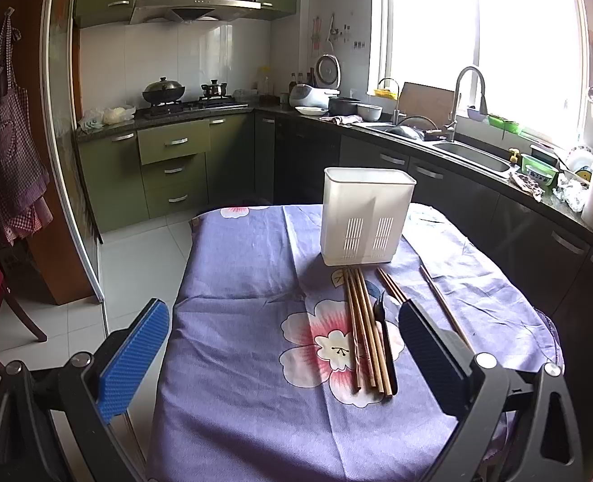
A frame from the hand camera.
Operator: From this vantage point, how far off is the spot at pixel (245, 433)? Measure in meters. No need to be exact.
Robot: around 0.23 meters
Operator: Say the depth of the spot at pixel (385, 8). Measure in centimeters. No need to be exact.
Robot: around 135 centimeters
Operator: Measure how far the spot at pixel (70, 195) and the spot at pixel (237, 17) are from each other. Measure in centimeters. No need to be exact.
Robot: around 194 centimeters
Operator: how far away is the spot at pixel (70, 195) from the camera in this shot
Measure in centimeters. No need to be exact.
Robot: around 102 centimeters
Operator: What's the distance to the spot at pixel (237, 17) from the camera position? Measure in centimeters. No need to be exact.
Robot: around 175 centimeters
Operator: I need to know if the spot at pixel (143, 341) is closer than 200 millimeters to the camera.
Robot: yes
